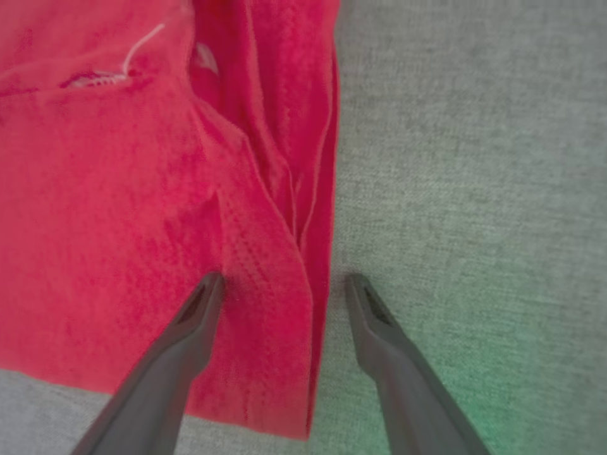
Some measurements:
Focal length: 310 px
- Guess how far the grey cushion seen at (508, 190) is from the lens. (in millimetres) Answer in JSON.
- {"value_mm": 85}
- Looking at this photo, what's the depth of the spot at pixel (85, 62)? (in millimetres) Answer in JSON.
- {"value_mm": 97}
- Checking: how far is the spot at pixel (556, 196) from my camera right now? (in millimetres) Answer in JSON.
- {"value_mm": 84}
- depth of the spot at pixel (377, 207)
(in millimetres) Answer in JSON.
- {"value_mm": 89}
